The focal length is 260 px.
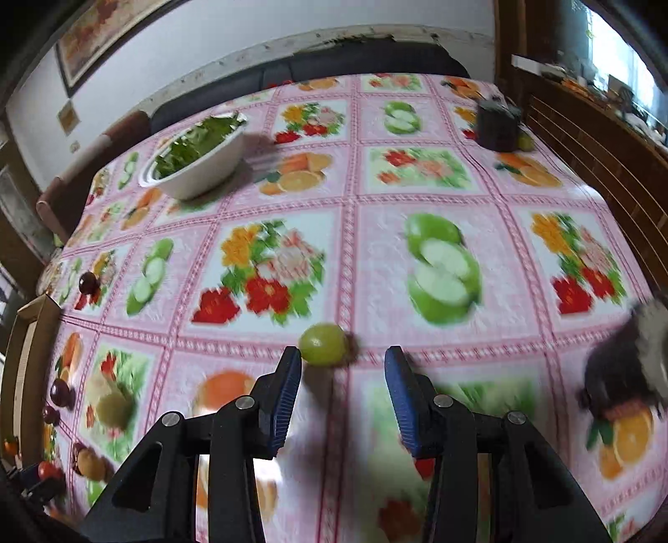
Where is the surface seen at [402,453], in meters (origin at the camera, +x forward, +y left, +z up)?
(0.099, -0.028, -0.077)

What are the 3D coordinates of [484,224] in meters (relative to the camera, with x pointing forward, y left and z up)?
(0.165, -0.106, 0.047)

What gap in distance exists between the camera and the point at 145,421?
4.65 inches

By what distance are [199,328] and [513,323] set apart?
7.79 inches

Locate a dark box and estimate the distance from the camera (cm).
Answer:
[497, 125], 20.5 cm

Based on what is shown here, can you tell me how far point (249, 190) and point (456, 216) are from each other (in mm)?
193

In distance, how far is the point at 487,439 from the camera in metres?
0.062

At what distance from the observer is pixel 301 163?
250mm

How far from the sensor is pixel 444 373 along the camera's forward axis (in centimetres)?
11.7

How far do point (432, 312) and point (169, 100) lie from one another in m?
1.916

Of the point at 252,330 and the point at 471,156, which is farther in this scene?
the point at 471,156

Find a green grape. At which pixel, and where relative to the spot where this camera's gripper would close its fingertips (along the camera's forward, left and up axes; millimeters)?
[324, 345], offset (-10, 9, 9)

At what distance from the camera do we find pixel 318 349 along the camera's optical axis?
0.120 metres

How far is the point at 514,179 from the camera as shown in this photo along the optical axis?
188 millimetres

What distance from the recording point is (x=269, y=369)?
0.435 feet

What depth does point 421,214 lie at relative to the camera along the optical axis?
18.0 centimetres

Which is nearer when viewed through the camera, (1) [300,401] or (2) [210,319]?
(1) [300,401]

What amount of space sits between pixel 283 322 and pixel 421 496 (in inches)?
4.77

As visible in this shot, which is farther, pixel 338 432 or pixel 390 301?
pixel 390 301
